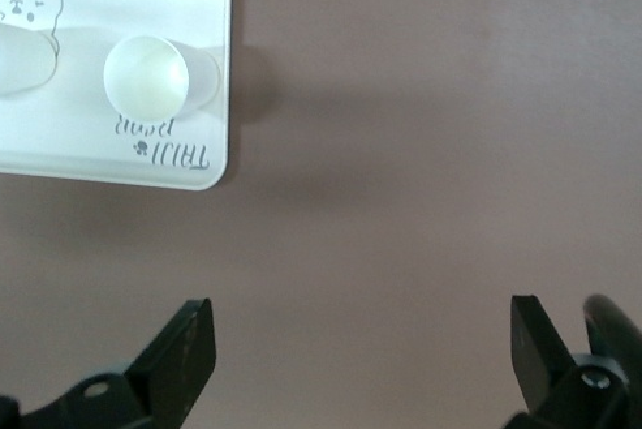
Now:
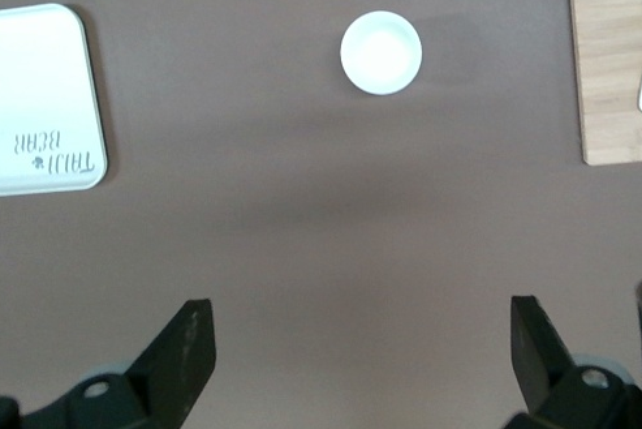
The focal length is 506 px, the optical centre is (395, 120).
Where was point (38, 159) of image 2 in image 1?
[142, 144]
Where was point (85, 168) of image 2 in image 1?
[197, 165]
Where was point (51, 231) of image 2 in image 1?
[140, 231]
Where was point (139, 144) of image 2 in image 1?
[270, 147]
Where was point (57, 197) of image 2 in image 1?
[156, 192]
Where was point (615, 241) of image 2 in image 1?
out of view
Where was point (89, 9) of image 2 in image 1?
out of view
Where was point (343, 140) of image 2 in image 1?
[524, 184]
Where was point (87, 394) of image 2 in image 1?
on the gripper
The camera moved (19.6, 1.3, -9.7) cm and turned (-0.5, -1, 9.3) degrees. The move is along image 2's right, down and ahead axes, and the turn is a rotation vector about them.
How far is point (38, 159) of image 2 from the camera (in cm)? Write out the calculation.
Same point in image 1: (142, 144)
Lens distortion: small
Without the rotation = (142, 144) rotated by (0.5, 1, -9.3) degrees = (160, 179)
Shift in x = 160 - 38 = 122 px
Pixels from centre = 160 - 395 = -235 px
Depth = (focal length · move right - pixels from centre · move ahead) / shift = (506 · 19.6 - (-235) · (-9.7)) / 122 = (9917.6 - 2279.5) / 122 = 7638.1 / 122 = 62.6 cm
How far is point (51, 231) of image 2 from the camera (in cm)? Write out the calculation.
Same point in image 1: (140, 231)
Lens distortion: small
Without the rotation = (140, 231) rotated by (0.5, 1, -9.3) degrees = (172, 264)
Shift in x = 172 - 51 = 121 px
Pixels from centre = 172 - 395 = -223 px
Depth = (focal length · move right - pixels from centre · move ahead) / shift = (506 · 19.6 - (-223) · (-9.7)) / 121 = (9917.6 - 2163.1) / 121 = 7754.5 / 121 = 64.1 cm
